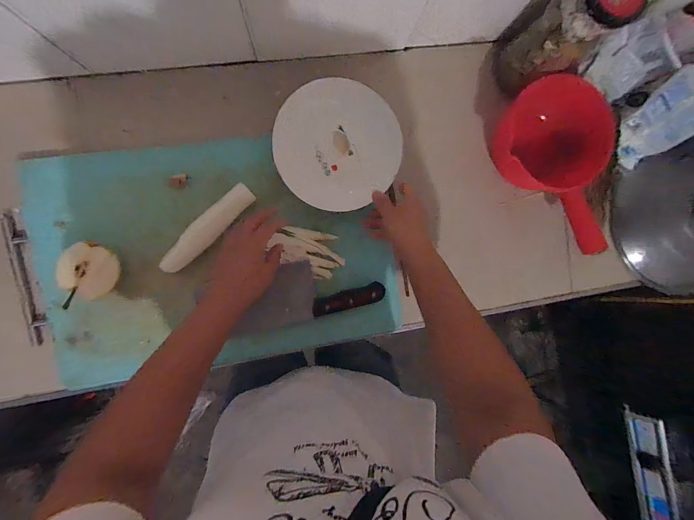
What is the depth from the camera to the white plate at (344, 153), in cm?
48.6
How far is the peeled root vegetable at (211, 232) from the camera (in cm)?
47.3
